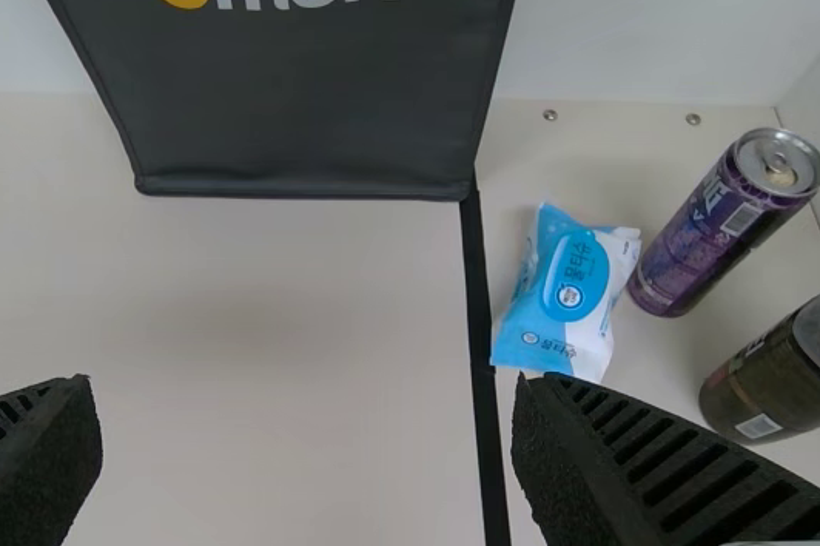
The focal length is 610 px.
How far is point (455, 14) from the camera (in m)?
0.40
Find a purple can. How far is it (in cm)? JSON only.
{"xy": [714, 230], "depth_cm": 41.1}
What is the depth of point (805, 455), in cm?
45.1
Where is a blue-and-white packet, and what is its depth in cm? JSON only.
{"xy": [567, 298], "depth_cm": 44.3}
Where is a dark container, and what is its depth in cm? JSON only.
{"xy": [777, 381], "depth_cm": 38.2}
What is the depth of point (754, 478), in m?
0.08
